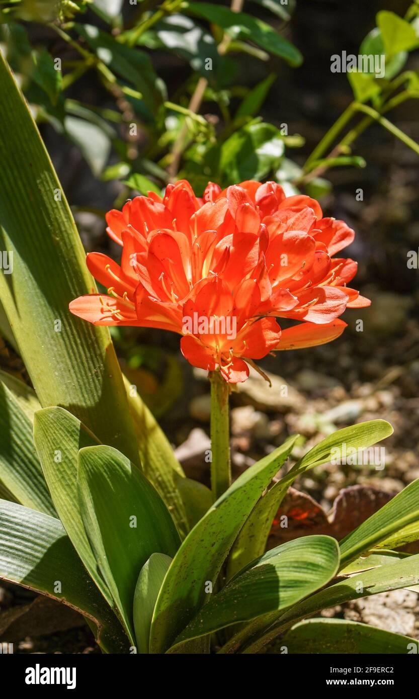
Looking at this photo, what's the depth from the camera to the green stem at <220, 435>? 0.622 metres
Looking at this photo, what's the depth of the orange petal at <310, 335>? 0.611 metres
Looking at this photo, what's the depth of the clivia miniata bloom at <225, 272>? 0.558 metres
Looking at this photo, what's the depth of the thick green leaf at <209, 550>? 0.559 metres
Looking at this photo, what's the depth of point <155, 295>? 0.557 metres
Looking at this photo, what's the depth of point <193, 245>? 0.580 metres
